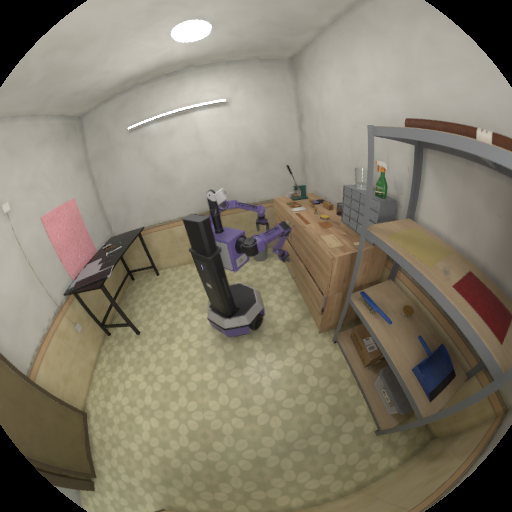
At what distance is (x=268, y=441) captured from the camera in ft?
2.469

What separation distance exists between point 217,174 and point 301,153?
107.7 centimetres

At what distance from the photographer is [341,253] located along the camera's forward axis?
1.004 m

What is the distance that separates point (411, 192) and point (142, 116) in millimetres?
2618

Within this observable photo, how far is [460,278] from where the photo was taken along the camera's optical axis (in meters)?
0.379

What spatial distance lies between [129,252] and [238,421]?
2534 millimetres

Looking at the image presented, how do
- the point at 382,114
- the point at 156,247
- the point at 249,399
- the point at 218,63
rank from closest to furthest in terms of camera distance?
the point at 382,114
the point at 249,399
the point at 218,63
the point at 156,247

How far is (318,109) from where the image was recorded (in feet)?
4.449

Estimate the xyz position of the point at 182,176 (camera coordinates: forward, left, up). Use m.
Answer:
(1.945, 0.877, 0.949)

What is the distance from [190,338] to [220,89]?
8.702 ft

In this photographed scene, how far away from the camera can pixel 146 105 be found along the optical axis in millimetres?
1360

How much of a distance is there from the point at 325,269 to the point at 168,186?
197.3cm

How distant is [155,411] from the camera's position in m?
0.917

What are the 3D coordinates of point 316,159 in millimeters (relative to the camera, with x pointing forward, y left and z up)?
(1773, -668, 1065)

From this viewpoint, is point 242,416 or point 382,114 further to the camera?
point 242,416

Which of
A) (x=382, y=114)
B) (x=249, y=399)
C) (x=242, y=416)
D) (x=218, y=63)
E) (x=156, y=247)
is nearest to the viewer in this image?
(x=382, y=114)

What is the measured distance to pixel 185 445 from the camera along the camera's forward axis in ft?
2.341

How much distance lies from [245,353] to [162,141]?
93.16 inches

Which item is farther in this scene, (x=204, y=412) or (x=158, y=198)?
(x=158, y=198)

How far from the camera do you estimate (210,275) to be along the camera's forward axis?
119.4cm

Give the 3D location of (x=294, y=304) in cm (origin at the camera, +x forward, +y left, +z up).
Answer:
(174.7, -37.9, -47.7)

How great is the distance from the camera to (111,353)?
1341mm

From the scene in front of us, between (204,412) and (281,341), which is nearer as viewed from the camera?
(204,412)
